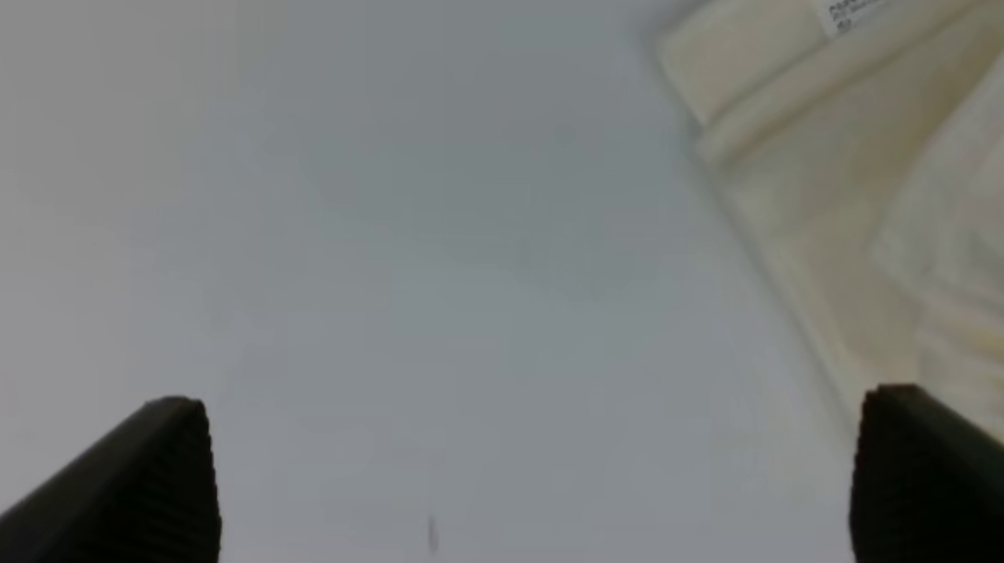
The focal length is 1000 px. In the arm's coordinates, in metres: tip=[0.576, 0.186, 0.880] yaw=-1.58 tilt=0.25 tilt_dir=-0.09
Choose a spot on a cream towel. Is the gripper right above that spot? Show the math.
Cream towel: pixel (865, 113)
Spot straight below the gripper: (510, 221)
Offset right in the picture ≈ 0.092 m
Offset up in the picture ≈ 0.027 m
Picture right, in the arm's axes = (cos(yaw), sin(yaw)) = (cos(-1.58), sin(-1.58)) = (-0.009, -1.000)
Picture up, in the arm's axes = (-sin(yaw), cos(yaw)) = (1.000, -0.009)
Move = offset right × picture right + offset up × picture up = 0.092 × (-0.009, -1.000) + 0.027 × (1.000, -0.009) = (0.026, -0.092) m
New position = tip + move = (0.576, 0.186) + (0.026, -0.092) = (0.602, 0.094) m
Distance to move = √(0.026² + (-0.092)²) = 0.096 m
Lined up (within 0.02 m)? 0.096 ≥ 0.02, so no
